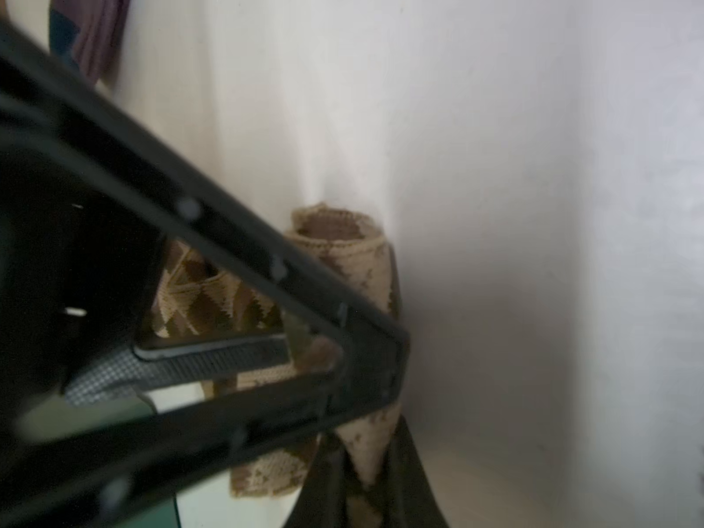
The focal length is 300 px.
**Question:** How much distance separates the camera from the spot at <683, 72>?
a) 0.050 m
b) 0.075 m
c) 0.114 m
d) 0.033 m
**Answer:** a)

**Question:** Depth reading at the spot at <375, 498>?
a) 0.039 m
b) 0.075 m
c) 0.020 m
**Answer:** b)

**Question:** Could you tell me how far apart the spot at <471, 422> and the spot at <567, 127> really are?
a) 0.140 m
b) 0.076 m
**Answer:** b)

**Question:** Find the depth of the spot at <588, 478>.
a) 0.199 m
b) 0.068 m
c) 0.117 m
d) 0.040 m
**Answer:** b)

**Question:** Compute the norm of the vector from the spot at <478, 466> to the spot at <561, 432>.
a) 0.049 m
b) 0.088 m
c) 0.027 m
d) 0.158 m
**Answer:** c)

**Question:** From where the camera is, is the spot at <471, 422> the more distant one compared to the spot at <567, 127>?
a) Yes
b) No
**Answer:** a)

